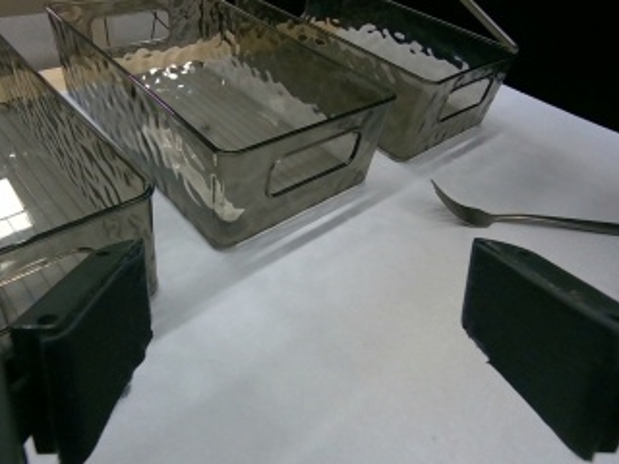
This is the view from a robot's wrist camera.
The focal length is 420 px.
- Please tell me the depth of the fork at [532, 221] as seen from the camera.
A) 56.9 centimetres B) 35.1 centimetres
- B
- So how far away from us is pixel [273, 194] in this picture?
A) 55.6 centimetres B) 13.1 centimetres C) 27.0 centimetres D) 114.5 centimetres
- C
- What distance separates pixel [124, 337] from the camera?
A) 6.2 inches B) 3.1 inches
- B
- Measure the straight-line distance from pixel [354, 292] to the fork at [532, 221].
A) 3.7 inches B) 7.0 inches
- B
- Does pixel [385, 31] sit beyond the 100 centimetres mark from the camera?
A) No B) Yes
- A
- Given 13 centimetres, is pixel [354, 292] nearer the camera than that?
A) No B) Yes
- A
